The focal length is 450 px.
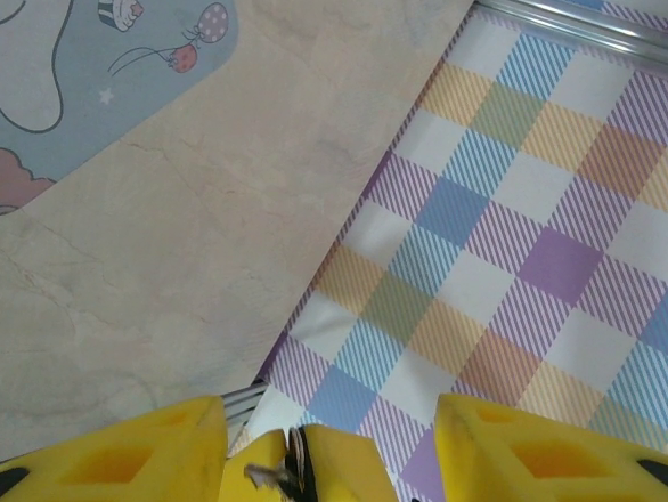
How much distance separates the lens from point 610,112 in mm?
667

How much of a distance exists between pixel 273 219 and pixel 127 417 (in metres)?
0.240

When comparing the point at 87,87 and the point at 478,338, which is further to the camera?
the point at 478,338

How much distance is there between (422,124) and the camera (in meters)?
0.746

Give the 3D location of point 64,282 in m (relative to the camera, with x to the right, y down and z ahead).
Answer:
(-0.171, 0.020, 0.280)

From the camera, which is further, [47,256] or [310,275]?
[310,275]

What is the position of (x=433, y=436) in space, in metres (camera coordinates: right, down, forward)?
(0.150, 0.279, 0.675)

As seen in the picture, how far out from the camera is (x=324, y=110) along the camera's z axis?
0.455 m

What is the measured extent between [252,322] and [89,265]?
0.291 meters

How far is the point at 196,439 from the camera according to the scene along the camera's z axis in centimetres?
7.5

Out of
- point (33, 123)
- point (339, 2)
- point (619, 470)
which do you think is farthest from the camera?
point (339, 2)

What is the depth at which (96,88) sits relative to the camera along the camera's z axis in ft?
0.504

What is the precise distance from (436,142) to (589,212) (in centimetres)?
25.4

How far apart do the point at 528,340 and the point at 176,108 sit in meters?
0.578

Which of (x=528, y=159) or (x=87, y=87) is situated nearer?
(x=87, y=87)

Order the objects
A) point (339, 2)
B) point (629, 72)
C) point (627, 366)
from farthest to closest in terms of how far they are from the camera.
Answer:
point (629, 72), point (627, 366), point (339, 2)

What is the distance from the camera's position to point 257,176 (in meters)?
0.410

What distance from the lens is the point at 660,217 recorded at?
2.066 ft

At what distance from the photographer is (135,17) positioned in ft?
0.498

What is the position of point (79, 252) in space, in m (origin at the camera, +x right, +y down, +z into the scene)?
(-0.161, 0.001, 0.279)

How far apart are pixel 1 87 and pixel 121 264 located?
0.667ft

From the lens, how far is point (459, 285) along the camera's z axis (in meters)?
0.694

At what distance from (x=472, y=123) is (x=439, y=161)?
0.080m
